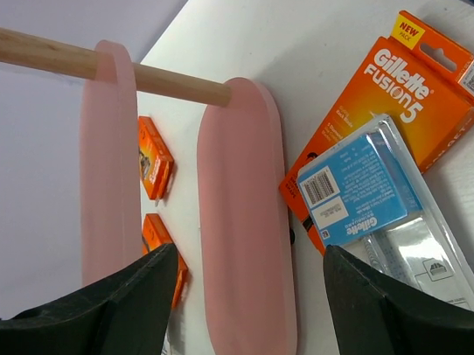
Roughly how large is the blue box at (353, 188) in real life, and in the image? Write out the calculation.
Actual size ≈ 8.2 cm
Edge pixels: (310, 211), (399, 166)
Apparent size = √((399 - 310)² + (211 - 166)²) = 100 px
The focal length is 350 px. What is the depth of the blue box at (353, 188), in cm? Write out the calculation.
Distance from the camera = focal length × actual size / apparent size = 350 × 8.2 / 100 = 28.7 cm
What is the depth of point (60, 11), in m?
0.636
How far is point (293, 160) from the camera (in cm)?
39.3
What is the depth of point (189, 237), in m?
0.605
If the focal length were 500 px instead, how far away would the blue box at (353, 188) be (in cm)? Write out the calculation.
Distance from the camera = focal length × actual size / apparent size = 500 × 8.2 / 100 = 41.0 cm
